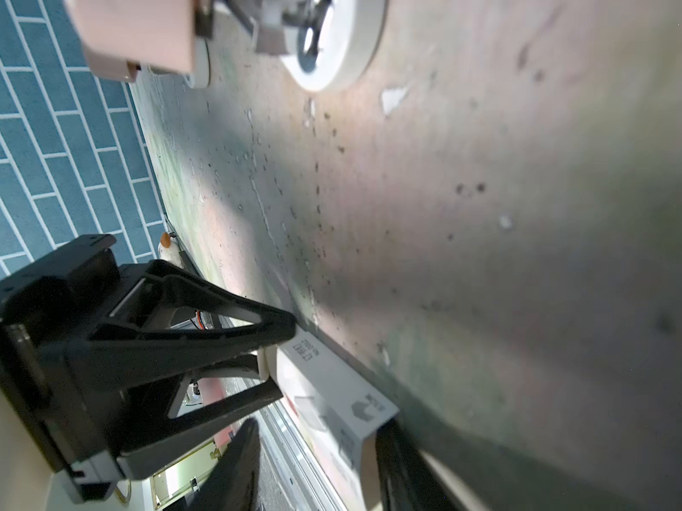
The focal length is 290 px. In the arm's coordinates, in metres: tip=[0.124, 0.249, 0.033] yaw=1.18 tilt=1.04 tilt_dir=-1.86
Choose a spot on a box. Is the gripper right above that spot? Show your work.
Box: pixel (337, 407)
Spot straight below the gripper: (323, 424)
Offset right in the picture ~ 0.003 m
Offset up in the picture ~ 0.010 m
Picture right, in the arm's axes = (cos(yaw), sin(yaw)) = (cos(1.18), sin(1.18)) = (0.381, 0.925)
Picture up, in the arm's axes = (-sin(yaw), cos(yaw)) = (-0.925, 0.381)
Move = offset right * picture right + offset up * picture up = 0.003 * (0.381, 0.925) + 0.010 * (-0.925, 0.381) = (-0.008, 0.007) m
Goal = tip + move = (0.124, 0.249) + (-0.008, 0.007) = (0.116, 0.256) m
Length of the move = sqrt((-0.008)**2 + 0.007**2) = 0.011 m
Lined up (within 0.02 m)? 0.011 < 0.02, so yes
